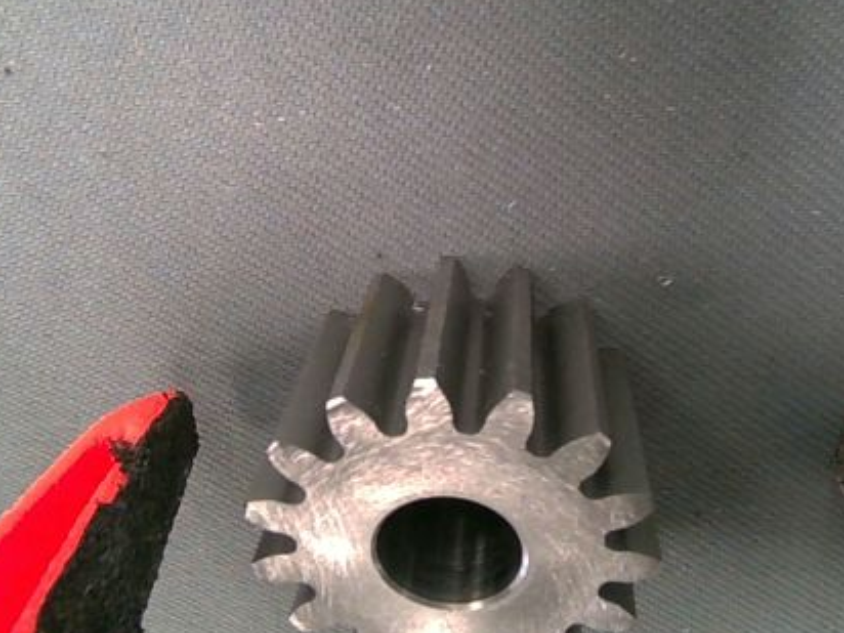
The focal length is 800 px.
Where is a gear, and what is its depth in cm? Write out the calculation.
Pixel: (441, 400)
Opposite edges: (291, 402), (655, 562)
Apparent size = sqrt((655 - 291)^2 + (562 - 402)^2) = 398 px
Real size ≈ 4.0 cm
Distance from the camera = focal length * real size / apparent size = 800 * 4.0 / 398 = 8.0 cm
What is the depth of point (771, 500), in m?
0.106
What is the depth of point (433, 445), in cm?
7.5
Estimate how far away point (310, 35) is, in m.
0.084
